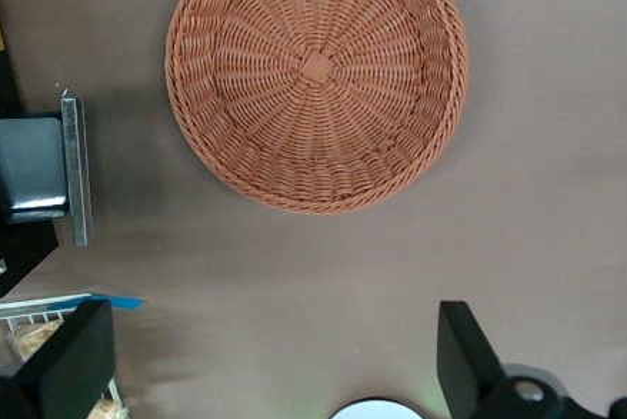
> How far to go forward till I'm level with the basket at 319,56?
about 0.420 m
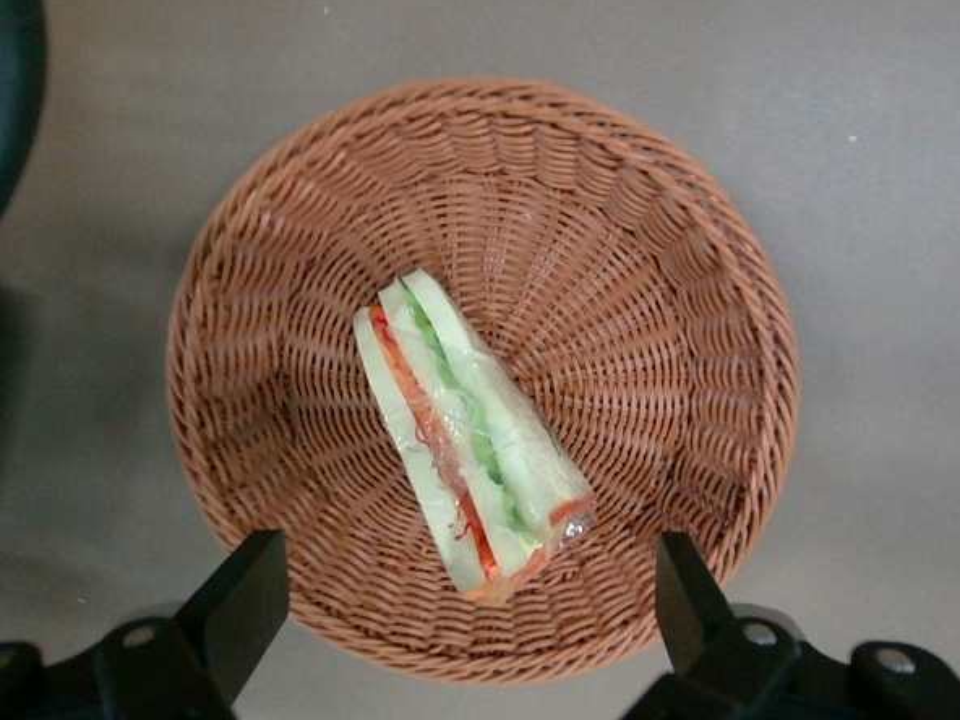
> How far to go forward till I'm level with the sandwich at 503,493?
about 0.073 m
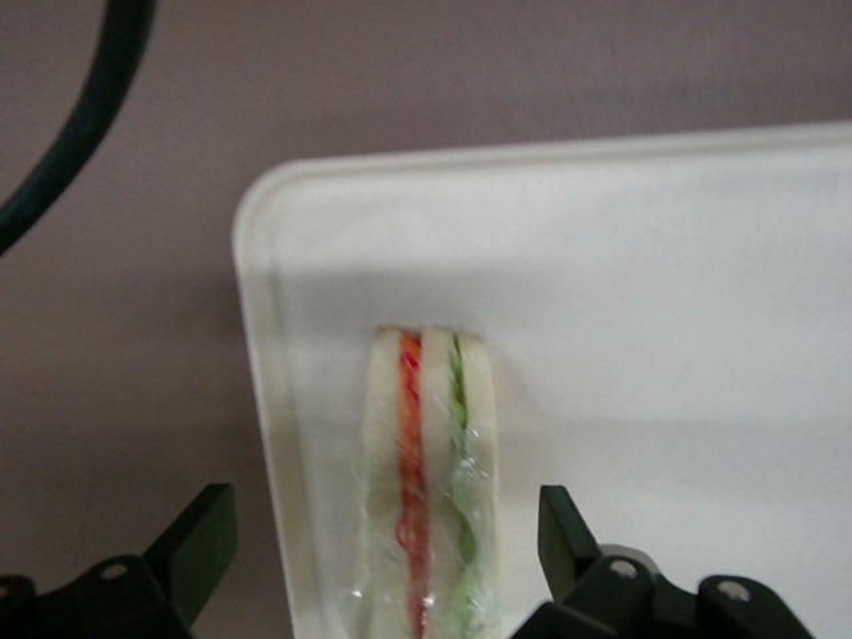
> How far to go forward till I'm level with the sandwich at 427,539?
about 0.018 m
